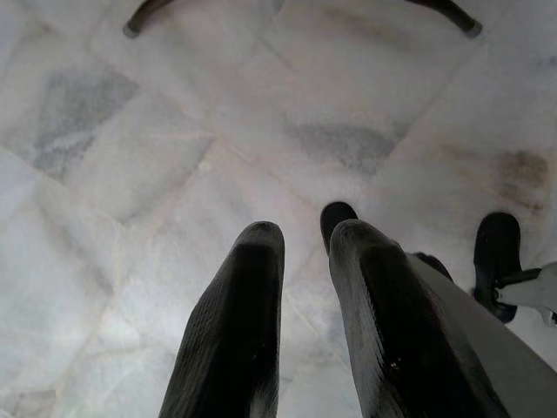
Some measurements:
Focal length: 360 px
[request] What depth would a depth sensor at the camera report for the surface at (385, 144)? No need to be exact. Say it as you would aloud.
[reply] twenty-five inches
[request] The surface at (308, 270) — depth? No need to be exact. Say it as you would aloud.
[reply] twenty-six inches
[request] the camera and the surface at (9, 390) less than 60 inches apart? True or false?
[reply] true
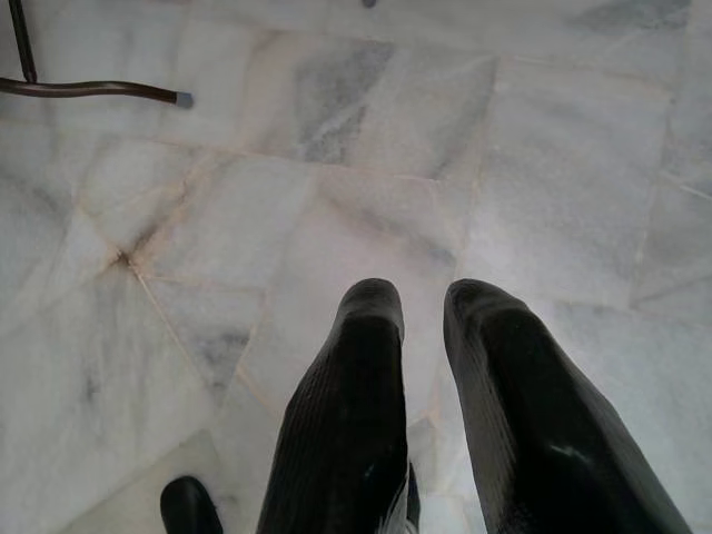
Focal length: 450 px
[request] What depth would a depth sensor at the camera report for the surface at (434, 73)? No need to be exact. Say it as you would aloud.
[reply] thirty-one inches
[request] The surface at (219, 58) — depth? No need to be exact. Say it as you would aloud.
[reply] thirty-four inches
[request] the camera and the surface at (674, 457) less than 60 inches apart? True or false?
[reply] true
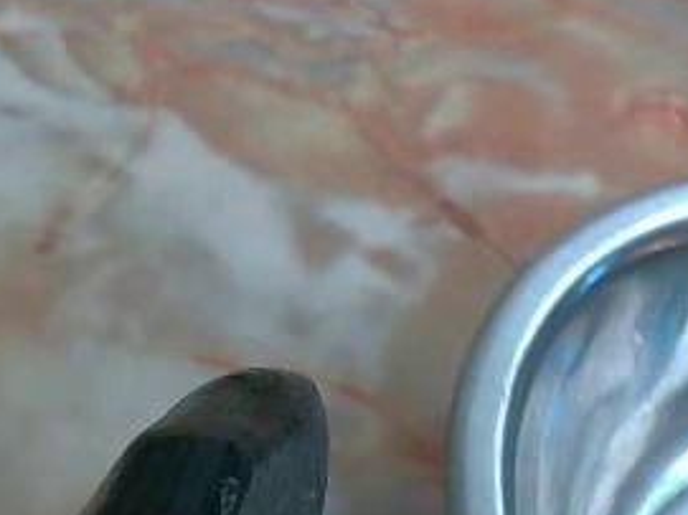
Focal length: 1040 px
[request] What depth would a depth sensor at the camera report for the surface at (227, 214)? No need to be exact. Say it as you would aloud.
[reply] eight inches
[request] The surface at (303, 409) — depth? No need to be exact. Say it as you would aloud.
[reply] four inches
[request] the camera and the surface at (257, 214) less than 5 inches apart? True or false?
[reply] false
